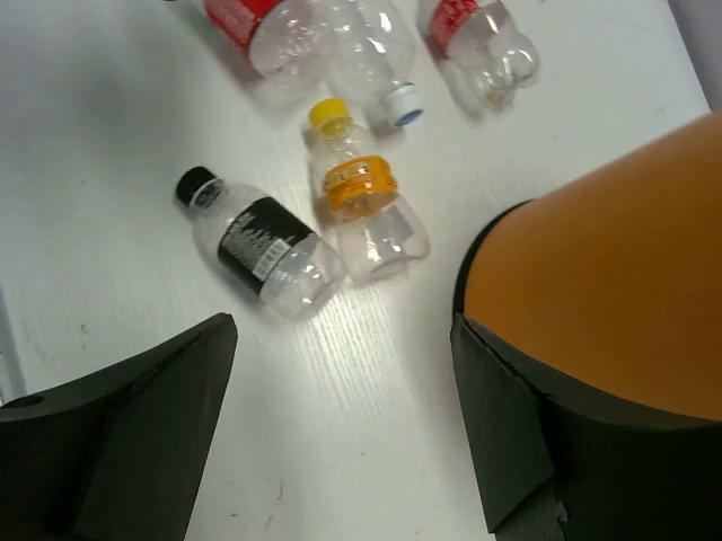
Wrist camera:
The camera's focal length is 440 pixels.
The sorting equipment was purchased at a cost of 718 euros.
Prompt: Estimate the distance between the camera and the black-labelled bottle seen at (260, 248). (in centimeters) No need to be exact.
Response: 29 centimetres

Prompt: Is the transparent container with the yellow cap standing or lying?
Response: Lying

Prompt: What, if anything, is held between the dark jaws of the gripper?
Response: The gripper is not holding anything between its jaws.

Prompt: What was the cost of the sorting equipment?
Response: The sorting equipment cost 718 euros.

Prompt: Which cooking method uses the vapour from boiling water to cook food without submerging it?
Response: Steaming

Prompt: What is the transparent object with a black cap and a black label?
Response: Bottle

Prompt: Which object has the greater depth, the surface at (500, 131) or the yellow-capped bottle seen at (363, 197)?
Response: the surface at (500, 131)

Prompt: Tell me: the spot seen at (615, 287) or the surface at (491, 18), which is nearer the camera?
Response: the spot seen at (615, 287)

